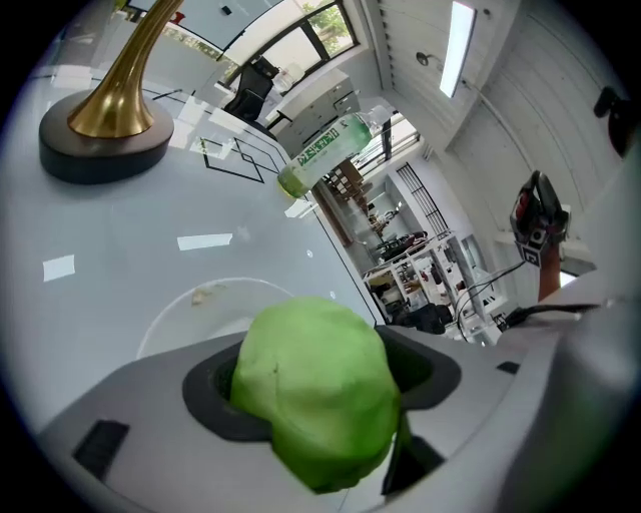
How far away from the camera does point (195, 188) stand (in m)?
0.115

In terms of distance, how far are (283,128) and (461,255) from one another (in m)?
3.633

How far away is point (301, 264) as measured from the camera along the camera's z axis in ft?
0.679

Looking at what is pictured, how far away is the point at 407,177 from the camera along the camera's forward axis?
5.800 metres

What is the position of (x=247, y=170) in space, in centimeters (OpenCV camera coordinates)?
(-11.6, -13.3, 20.4)

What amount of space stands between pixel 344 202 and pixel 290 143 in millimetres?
1969

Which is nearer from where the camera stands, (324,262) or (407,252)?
(324,262)

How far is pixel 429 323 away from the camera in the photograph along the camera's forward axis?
1.676 m

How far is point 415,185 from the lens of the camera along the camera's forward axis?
5.720 meters

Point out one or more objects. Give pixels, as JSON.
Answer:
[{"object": "green vegetable", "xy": [317, 390]}]

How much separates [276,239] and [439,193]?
775.4 centimetres

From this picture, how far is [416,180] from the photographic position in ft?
18.578

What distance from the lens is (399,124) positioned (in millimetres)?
3892

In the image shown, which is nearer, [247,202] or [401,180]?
[247,202]

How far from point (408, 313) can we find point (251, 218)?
231.0 centimetres

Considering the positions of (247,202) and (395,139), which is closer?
(247,202)

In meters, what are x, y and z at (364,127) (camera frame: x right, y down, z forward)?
(0.066, -0.203, 0.192)

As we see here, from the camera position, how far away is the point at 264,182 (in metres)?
0.229
